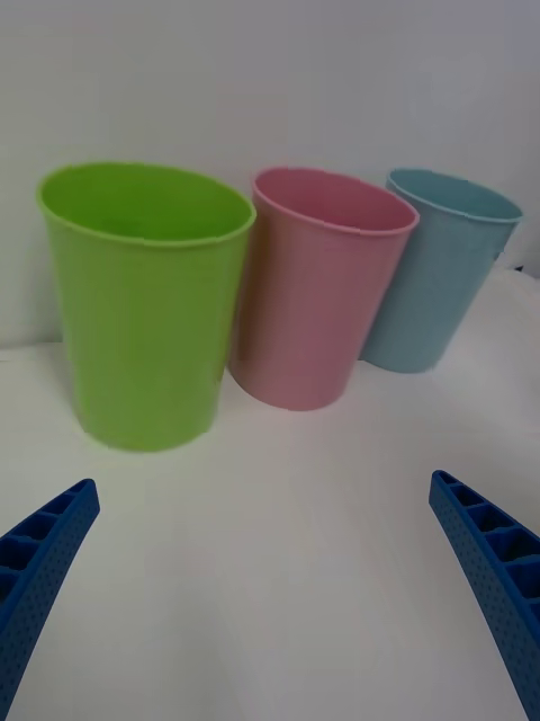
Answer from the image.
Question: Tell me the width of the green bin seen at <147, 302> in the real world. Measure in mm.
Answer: Roughly 144 mm

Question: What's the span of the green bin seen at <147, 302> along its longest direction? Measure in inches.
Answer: Roughly 10.3 in

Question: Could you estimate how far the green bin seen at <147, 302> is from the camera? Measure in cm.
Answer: Roughly 31.9 cm

